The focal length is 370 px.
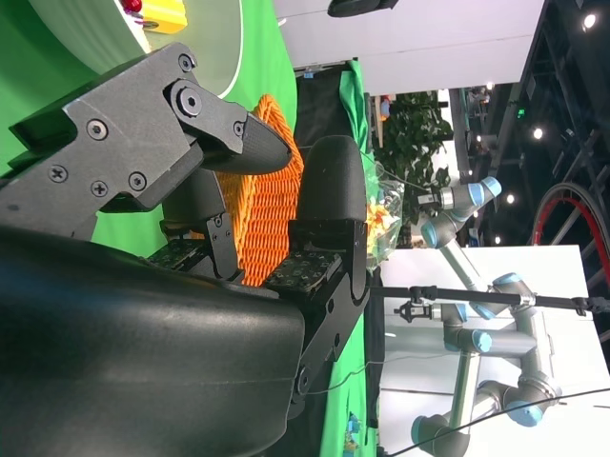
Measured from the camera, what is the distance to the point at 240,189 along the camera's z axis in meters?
0.373

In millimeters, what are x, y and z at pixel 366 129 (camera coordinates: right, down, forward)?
(183, -314, 1189)

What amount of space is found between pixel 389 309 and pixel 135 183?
154.7 cm

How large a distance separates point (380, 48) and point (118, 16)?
2.647 meters

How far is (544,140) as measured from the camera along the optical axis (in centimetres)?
511.9

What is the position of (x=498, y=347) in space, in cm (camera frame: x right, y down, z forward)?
(78.6, 50.0, 152.2)

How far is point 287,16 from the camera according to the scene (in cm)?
239.3

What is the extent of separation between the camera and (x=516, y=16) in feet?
7.231

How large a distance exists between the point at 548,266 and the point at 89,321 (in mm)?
2018

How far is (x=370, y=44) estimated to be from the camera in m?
2.507

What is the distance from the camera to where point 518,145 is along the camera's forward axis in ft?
17.053

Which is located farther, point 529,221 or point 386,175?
point 529,221

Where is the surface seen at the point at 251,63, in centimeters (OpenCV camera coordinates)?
(-9.2, -26.1, 58.6)

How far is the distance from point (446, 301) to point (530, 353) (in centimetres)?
41.3

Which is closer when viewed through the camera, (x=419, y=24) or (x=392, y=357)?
(x=392, y=357)

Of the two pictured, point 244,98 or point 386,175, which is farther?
point 386,175

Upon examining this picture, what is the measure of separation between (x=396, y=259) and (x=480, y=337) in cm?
71.6

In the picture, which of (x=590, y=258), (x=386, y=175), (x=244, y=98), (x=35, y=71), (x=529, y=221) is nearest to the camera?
(x=35, y=71)

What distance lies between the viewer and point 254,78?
60.2 centimetres

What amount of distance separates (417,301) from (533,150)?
210.33 inches

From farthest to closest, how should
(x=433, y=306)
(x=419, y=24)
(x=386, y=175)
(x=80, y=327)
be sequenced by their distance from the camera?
(x=419, y=24), (x=433, y=306), (x=386, y=175), (x=80, y=327)

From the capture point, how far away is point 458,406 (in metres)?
1.276

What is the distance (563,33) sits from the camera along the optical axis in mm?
4234
